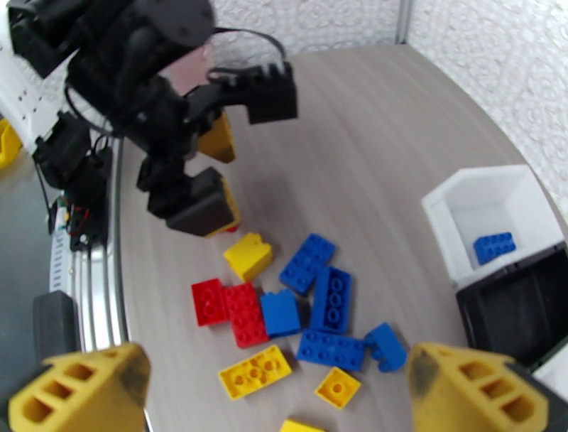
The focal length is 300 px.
Query: Estimate the sideways and vertical offset of the yellow lego at (267, 366) from the gripper's line of sight. Measure in inches.
Result: left 0.6 in / down 6.3 in
Query: Check the distance from my fingertips to the yellow brick at (249, 255). Measure in inches.
Result: 8.5 in
Query: Left or right of the claw is the blue brick at (322, 348)?
Result: right
